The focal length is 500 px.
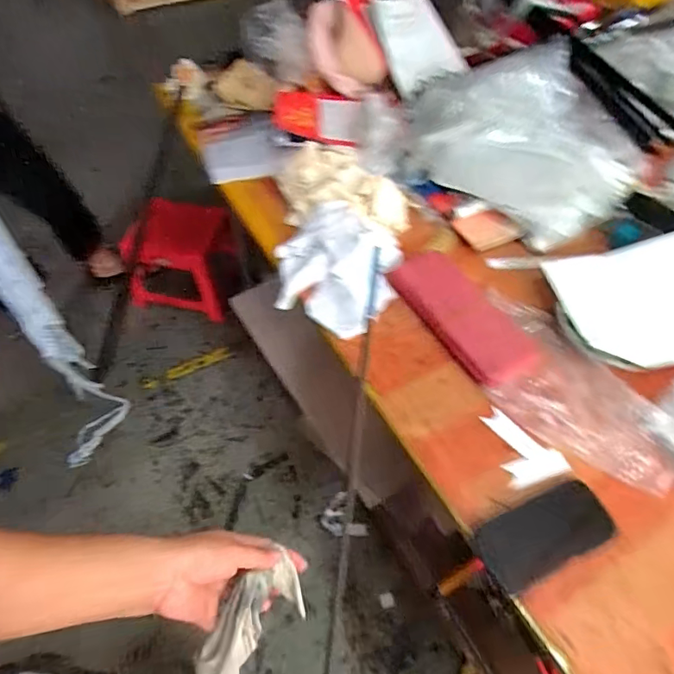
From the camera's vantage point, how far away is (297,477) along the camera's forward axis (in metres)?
1.334

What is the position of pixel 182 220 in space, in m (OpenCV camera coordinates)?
(-0.477, -0.360, 1.511)

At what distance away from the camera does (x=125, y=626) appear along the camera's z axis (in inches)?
44.37

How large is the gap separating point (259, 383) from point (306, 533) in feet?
1.460

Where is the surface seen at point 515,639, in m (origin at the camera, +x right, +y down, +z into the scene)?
(0.375, 0.637, 1.070)

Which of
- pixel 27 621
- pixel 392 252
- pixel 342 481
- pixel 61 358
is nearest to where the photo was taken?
pixel 27 621

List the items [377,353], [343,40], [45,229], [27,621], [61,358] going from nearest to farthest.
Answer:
[27,621] → [377,353] → [343,40] → [61,358] → [45,229]

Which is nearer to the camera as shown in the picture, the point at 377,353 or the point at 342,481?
the point at 377,353

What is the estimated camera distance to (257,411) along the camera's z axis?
1433mm

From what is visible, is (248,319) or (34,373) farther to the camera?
(34,373)

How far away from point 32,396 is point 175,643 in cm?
85.5

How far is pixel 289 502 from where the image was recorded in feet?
4.298

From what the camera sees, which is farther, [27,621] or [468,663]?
[468,663]

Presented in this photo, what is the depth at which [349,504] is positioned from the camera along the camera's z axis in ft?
4.200

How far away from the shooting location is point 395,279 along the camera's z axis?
2.683 ft

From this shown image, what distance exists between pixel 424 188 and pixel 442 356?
356mm

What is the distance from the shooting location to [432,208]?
2.911 ft

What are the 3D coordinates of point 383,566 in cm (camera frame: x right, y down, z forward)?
(11.5, 57.2, 126.3)

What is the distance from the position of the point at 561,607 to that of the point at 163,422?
113.0cm

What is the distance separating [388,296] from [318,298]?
11.3 cm

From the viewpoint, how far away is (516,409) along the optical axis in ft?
2.240

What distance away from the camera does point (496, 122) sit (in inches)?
35.55

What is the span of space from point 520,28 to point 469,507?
1.109 m
